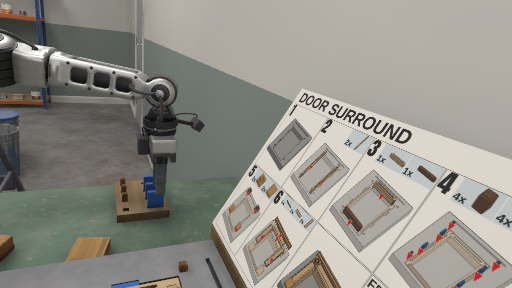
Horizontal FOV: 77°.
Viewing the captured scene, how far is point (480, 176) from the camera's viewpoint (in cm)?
30.2

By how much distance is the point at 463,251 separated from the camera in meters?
0.284

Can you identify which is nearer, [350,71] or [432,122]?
[432,122]

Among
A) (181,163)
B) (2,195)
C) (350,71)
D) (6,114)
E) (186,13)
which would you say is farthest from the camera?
(6,114)

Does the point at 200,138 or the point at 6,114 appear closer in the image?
the point at 200,138

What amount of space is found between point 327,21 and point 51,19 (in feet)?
16.549

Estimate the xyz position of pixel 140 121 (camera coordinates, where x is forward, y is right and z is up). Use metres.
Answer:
(3.956, -1.409, 0.274)

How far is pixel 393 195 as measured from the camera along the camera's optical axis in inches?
14.13

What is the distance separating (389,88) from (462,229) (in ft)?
0.851

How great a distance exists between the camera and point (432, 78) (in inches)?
16.93

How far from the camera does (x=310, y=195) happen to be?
1.484 feet

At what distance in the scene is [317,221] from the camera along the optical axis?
422 millimetres

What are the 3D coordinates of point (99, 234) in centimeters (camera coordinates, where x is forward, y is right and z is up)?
(67.9, -32.8, -19.0)

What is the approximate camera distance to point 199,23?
1453 mm

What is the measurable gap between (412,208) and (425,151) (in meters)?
0.066

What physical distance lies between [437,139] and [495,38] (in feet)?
0.434

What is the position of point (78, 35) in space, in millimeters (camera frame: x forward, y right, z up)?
(4637, -2538, 1551)

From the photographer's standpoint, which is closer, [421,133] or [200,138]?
[421,133]

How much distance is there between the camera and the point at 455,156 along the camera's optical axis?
1.076ft

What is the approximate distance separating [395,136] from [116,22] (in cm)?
522.7

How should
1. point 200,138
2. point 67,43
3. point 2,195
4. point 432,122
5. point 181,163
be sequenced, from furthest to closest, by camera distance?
point 67,43 → point 181,163 → point 200,138 → point 2,195 → point 432,122

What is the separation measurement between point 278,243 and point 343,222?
10.8cm

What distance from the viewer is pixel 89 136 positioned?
3.567m
